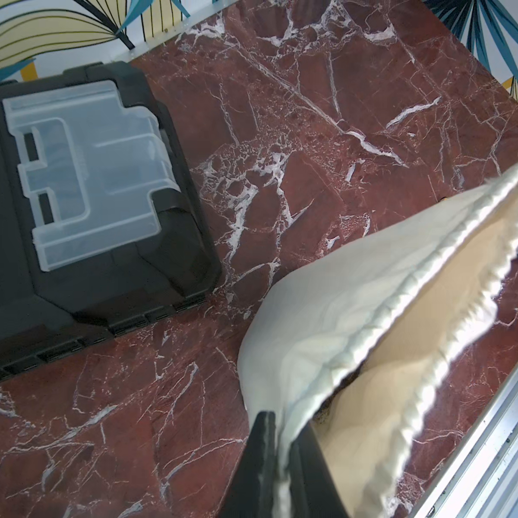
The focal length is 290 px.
the toolbox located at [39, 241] lateral side vs the fingertips = left
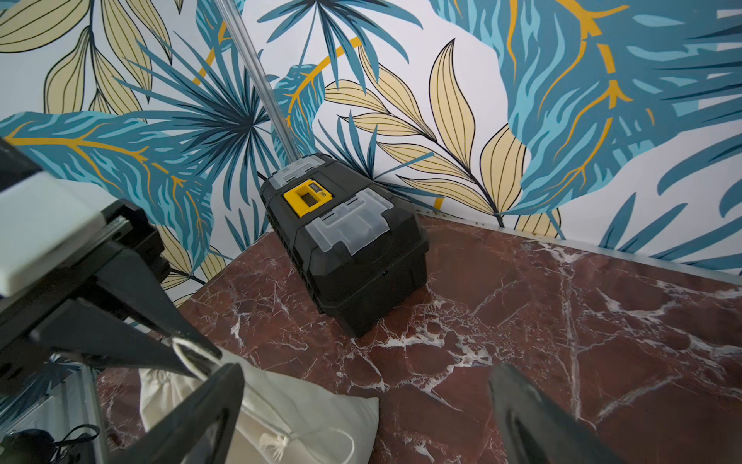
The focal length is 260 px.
the bag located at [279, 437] lateral side vs the fingertips = left
